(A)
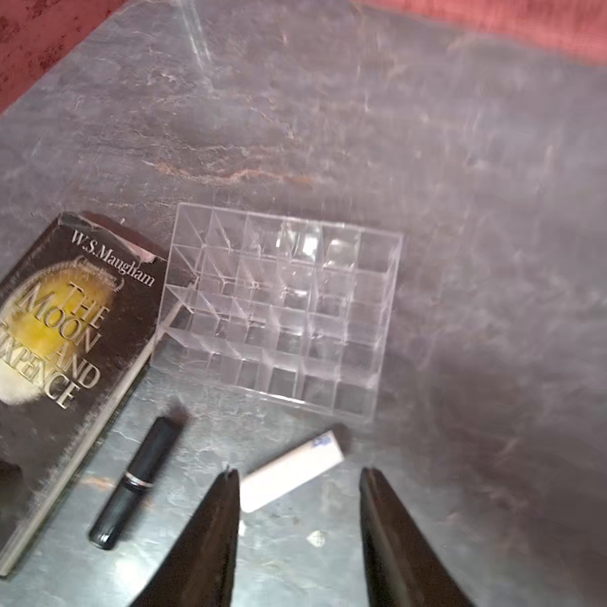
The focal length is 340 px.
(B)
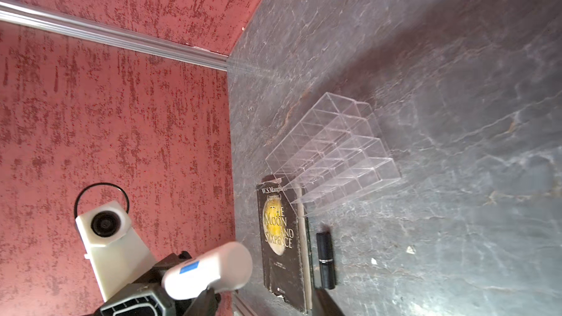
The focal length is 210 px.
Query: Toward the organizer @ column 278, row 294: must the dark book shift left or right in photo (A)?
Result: right
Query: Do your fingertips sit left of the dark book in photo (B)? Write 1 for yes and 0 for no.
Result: 1
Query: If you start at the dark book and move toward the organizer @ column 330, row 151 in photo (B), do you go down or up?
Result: up
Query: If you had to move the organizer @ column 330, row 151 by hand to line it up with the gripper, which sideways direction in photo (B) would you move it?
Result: left
